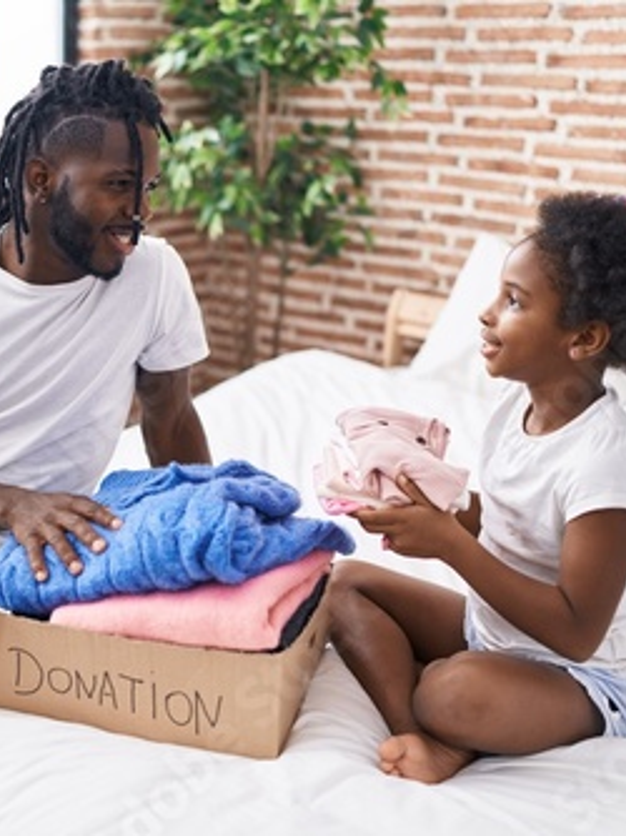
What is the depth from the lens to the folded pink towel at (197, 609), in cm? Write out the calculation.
Edge pixels: (49, 621), (332, 563)
Actual size parallel to the image plane ≈ 31.8 cm
Apparent size = √((332 − 49)² + (621 − 563)²) = 289 px
Focal length ≈ 1190 px
Distance from the camera = focal length × actual size ÷ apparent size = 1190 × 31.8 ÷ 289 = 130.9 cm
